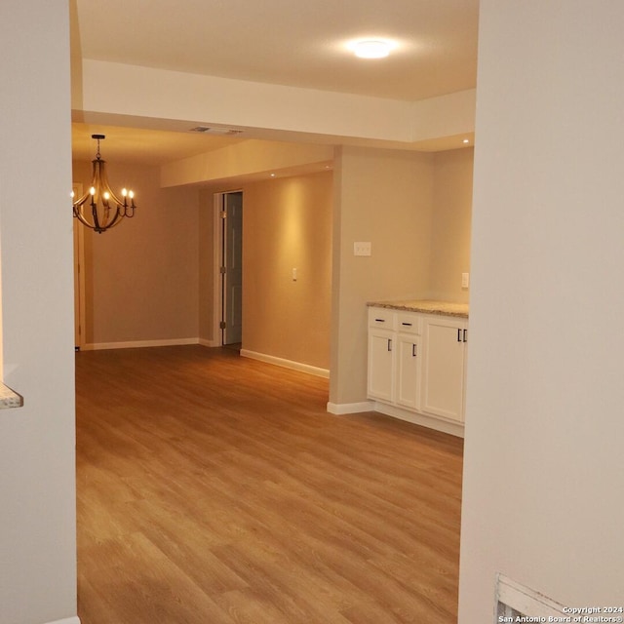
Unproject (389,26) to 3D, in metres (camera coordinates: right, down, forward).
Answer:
(0.38, -1.38, 3.68)

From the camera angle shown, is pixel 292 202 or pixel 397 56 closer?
pixel 397 56

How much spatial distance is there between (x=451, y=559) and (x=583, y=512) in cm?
141

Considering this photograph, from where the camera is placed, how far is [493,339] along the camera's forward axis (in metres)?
2.27

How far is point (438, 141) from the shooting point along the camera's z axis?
562cm

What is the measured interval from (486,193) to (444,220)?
4.09 metres

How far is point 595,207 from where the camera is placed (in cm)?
196

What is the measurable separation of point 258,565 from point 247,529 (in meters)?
0.42

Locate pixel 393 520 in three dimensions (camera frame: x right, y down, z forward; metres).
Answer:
(0.41, 1.04, 3.78)

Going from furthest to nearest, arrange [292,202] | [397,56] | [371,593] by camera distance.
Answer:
[292,202] > [397,56] > [371,593]

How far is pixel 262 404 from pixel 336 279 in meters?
1.30

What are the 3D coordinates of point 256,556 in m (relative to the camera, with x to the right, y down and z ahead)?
(-0.24, 1.07, 3.33)

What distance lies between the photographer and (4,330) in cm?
245

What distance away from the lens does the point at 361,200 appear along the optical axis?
238 inches

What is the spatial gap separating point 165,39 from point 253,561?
262cm

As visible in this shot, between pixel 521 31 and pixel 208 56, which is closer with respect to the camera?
pixel 521 31

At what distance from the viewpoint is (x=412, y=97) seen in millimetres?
5430

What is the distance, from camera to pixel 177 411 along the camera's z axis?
618 cm

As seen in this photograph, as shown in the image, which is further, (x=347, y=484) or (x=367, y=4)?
(x=347, y=484)

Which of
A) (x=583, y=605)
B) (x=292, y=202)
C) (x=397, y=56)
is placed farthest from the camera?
(x=292, y=202)

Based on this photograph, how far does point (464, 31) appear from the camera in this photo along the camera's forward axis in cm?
373

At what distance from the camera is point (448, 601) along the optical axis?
9.60ft

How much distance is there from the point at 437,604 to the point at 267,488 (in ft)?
5.08
